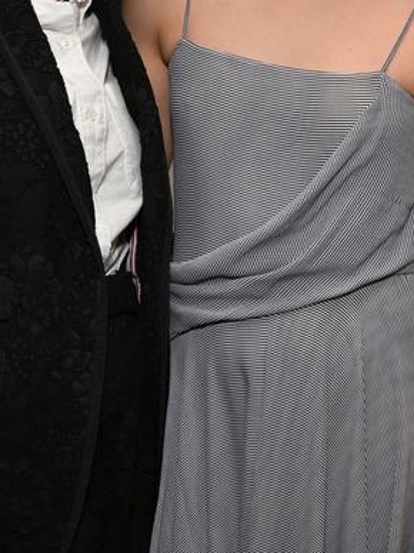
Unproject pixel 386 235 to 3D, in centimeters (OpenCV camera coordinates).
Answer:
(25, -6, 208)

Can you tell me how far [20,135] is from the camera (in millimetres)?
1781

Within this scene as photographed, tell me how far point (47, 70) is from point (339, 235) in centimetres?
49

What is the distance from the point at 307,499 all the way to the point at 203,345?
0.26 m

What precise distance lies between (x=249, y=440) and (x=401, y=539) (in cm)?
26

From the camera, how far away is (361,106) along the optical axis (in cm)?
202

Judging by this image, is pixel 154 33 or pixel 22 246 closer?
pixel 22 246

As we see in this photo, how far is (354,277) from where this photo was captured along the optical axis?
6.81 ft

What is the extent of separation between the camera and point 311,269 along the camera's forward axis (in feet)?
6.78

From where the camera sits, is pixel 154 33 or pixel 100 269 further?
pixel 154 33

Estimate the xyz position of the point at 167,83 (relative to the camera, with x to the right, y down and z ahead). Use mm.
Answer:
(-61, -301, 2263)

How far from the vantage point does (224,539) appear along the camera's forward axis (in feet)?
7.09

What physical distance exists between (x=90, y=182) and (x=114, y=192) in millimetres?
100

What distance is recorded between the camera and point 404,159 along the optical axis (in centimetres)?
205

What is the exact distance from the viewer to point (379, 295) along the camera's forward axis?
2092mm

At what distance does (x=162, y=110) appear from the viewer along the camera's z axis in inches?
90.0

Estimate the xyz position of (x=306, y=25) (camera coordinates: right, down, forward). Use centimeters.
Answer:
(14, -36, 208)

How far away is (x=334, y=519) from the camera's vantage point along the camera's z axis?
213 cm

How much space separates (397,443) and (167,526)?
0.36m

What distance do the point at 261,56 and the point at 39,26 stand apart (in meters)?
0.39
